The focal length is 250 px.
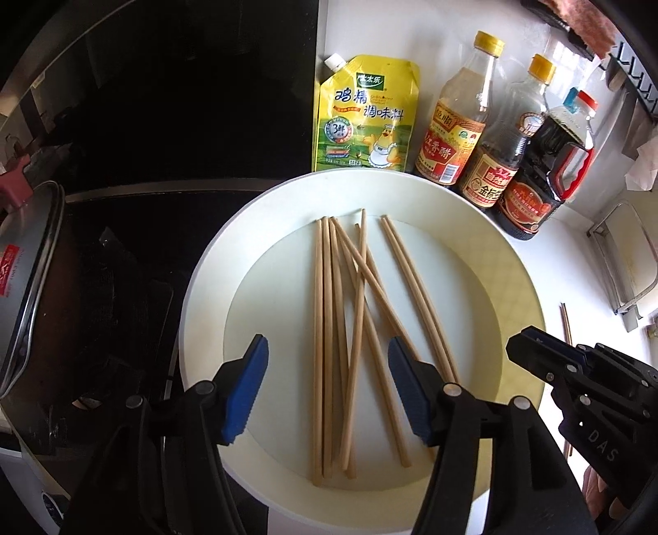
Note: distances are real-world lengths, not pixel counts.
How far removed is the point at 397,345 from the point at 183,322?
12.8 cm

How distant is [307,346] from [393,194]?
0.551 feet

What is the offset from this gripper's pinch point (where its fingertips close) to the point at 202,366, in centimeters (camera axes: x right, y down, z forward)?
(-8.5, 2.7, 1.7)

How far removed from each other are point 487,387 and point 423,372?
0.544 ft

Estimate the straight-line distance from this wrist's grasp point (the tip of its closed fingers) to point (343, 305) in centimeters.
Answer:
8.4

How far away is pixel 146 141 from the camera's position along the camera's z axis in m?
0.24

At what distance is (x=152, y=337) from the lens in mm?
201

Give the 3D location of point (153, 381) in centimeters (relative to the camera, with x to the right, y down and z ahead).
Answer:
(-16.6, 10.0, 18.1)

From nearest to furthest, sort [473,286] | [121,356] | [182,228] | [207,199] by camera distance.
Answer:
[121,356] < [473,286] < [182,228] < [207,199]

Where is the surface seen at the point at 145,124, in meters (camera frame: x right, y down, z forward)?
(-0.235, -0.194, 0.215)

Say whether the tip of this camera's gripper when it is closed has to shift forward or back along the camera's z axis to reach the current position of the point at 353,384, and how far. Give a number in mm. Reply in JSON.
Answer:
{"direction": "forward", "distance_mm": 48}

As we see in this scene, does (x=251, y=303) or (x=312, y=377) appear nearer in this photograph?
(x=312, y=377)

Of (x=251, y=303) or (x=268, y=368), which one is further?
(x=251, y=303)

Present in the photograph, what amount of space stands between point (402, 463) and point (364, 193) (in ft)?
0.81

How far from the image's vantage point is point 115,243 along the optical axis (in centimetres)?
20.1

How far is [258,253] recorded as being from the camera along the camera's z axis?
0.754 feet

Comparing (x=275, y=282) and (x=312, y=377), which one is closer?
(x=312, y=377)

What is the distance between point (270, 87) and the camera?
7.78 inches

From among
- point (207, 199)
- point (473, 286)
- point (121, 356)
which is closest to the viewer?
point (121, 356)

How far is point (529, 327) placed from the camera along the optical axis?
0.13 meters

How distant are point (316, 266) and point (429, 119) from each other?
25.7 cm

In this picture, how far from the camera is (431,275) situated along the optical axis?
9.38 inches

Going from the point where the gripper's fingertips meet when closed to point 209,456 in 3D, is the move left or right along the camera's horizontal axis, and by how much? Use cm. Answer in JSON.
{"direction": "left", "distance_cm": 3.0}

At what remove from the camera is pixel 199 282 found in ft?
0.52

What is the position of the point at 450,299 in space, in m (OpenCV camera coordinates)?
(0.121, 0.024, 0.228)

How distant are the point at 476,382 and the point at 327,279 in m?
0.17

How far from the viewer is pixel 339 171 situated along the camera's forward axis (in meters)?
0.22
